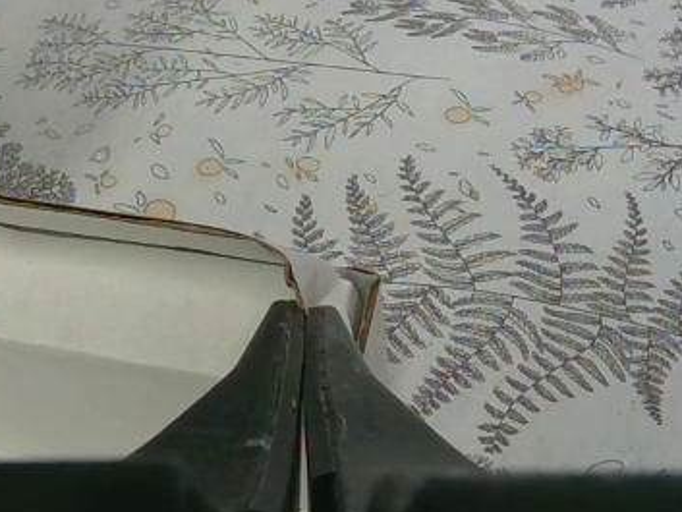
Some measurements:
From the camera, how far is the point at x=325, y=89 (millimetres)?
306 millimetres
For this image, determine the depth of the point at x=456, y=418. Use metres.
0.229 metres
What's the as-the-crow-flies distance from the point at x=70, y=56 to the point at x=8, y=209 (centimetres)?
17.9 centimetres
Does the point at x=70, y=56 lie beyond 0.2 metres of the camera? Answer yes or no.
Yes
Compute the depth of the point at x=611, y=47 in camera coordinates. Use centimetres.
31.0 centimetres
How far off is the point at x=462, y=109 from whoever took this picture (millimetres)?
296 millimetres
